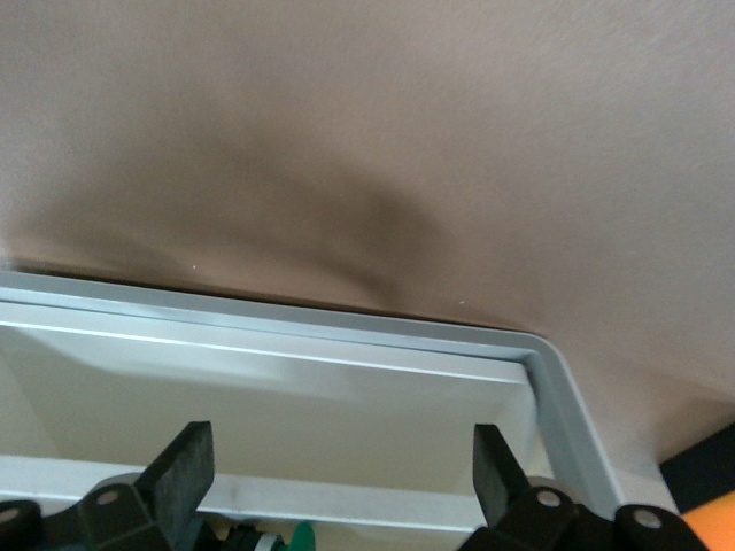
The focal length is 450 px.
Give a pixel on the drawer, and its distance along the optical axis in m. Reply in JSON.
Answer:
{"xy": [343, 379], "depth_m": 0.212}

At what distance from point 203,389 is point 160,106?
13.3cm

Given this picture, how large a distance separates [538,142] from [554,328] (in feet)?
0.322

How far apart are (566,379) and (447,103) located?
0.435 feet

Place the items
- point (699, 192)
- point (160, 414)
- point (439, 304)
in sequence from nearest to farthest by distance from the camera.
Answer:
point (699, 192), point (439, 304), point (160, 414)

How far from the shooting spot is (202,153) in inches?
6.61

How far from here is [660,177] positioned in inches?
6.48

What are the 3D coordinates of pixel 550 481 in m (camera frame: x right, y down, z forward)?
(0.053, 0.059, 0.130)

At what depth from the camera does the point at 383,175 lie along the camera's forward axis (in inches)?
6.69

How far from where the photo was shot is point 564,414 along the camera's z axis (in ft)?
0.620

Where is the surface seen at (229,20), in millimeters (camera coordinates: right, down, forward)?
(-45, -82, 139)

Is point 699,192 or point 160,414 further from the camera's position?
point 160,414

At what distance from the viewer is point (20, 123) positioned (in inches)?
6.45

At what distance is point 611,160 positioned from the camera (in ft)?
0.529

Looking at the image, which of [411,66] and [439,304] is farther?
[439,304]

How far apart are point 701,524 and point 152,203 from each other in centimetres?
34.9

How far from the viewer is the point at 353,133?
0.160 meters

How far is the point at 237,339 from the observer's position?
0.196m
